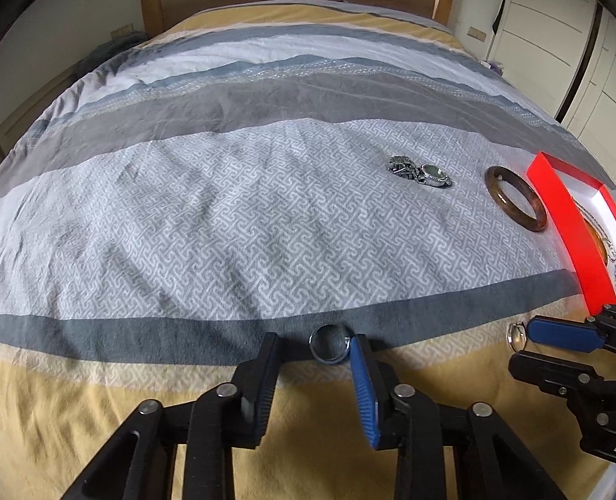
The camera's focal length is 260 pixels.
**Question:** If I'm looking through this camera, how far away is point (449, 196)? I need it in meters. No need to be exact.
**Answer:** Approx. 0.18 m.

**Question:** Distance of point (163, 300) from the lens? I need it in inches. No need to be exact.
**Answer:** Approx. 5 in.

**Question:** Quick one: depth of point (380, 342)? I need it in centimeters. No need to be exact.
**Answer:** Approx. 12 cm.

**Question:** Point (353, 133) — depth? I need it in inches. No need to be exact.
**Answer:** Approx. 8 in.

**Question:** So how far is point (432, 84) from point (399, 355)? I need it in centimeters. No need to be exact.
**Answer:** Approx. 44 cm.

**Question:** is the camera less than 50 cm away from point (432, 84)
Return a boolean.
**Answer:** True

